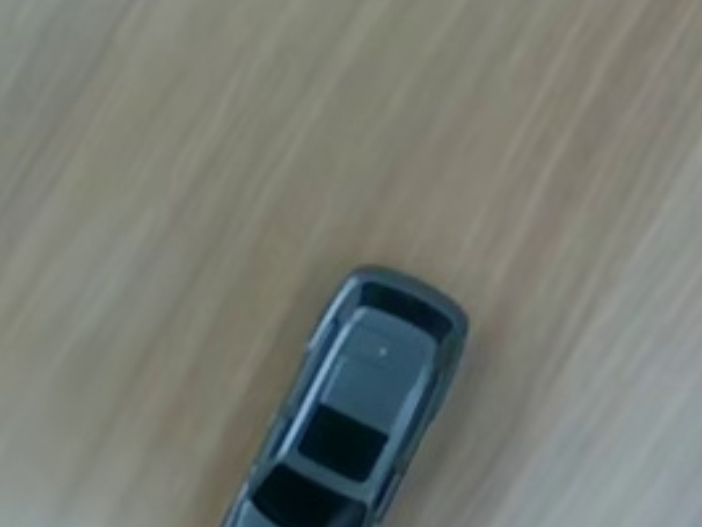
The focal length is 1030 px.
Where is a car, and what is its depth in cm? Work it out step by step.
Location: (383, 349)
Edges: (278, 414), (401, 474)
Span in the image = sqrt((401 - 278)**2 + (474 - 414)**2) = 137 px
Real span ~ 2.5 cm
Depth = focal length * real span / span in the image = 1030 * 2.5 / 137 = 18.8 cm
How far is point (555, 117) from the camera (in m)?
0.208
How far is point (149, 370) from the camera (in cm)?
20.6
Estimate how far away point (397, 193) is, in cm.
20.7
